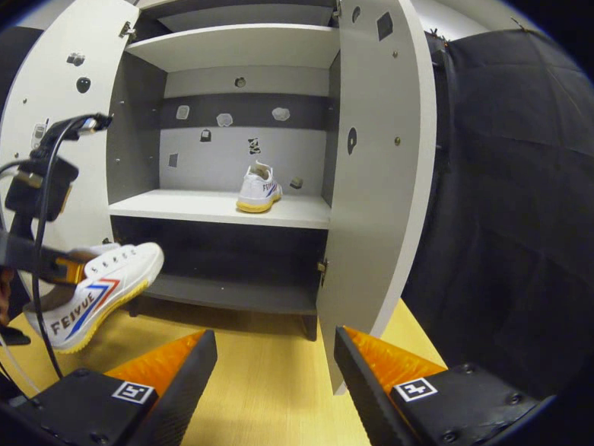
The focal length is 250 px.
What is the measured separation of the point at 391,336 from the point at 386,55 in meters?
0.67

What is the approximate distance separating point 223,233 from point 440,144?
0.94 meters

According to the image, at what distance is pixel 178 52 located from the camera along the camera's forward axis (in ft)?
1.34

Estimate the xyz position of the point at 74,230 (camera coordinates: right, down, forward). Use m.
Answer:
(-0.394, 0.015, 0.297)

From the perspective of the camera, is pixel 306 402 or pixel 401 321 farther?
pixel 401 321

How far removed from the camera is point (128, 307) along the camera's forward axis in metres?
0.49

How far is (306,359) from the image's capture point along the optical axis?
1.495 ft

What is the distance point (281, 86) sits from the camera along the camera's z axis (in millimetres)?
579

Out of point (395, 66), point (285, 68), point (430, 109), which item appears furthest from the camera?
point (285, 68)

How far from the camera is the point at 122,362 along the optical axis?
1.083ft

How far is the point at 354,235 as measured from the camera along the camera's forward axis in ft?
0.96

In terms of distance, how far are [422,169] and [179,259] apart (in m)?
0.63

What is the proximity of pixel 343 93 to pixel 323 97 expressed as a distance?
0.29 meters

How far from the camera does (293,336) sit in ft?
1.75

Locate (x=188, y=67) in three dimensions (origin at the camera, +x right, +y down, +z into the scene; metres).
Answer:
(-0.305, -0.527, 0.524)

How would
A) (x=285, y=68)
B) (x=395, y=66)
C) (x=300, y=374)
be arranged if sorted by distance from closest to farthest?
(x=395, y=66)
(x=300, y=374)
(x=285, y=68)

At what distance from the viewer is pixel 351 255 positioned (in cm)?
29.8

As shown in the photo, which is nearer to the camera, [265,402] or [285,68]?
[265,402]

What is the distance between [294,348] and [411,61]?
0.60 metres

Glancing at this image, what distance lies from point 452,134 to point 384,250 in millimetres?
952

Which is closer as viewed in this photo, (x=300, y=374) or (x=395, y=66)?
(x=395, y=66)

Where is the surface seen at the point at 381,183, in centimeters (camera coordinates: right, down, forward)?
(8.2, -4.2, 22.2)

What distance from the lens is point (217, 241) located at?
2.347 feet
